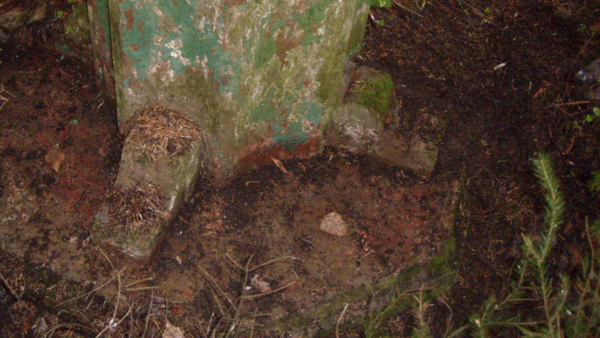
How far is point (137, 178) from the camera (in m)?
1.41
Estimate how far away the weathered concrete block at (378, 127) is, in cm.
167.8
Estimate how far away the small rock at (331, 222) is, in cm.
151.8
